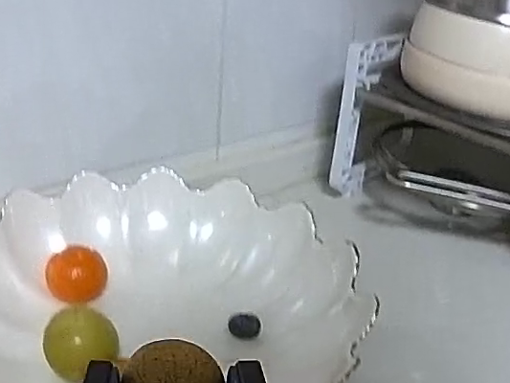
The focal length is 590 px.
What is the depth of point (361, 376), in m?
0.387
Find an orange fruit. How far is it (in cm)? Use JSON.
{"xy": [77, 274], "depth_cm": 42.4}
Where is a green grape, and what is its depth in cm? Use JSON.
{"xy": [79, 341], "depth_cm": 34.7}
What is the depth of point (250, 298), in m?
0.436
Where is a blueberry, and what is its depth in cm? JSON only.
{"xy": [244, 326], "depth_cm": 40.1}
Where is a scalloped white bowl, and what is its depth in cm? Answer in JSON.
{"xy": [333, 267], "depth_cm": 39.8}
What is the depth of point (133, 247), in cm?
47.9
